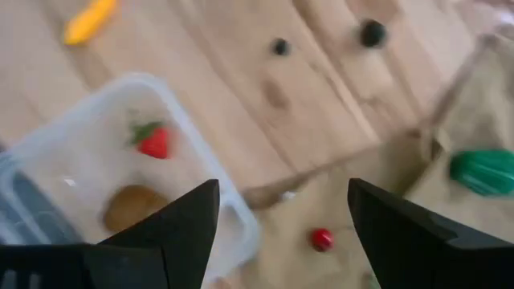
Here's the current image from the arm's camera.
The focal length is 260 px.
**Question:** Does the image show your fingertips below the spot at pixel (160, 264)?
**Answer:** no

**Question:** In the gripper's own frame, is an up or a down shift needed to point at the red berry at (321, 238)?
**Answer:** down

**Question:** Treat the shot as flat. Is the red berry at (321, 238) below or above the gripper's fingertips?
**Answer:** below

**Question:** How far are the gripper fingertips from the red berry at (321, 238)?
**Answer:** approx. 17.9 cm

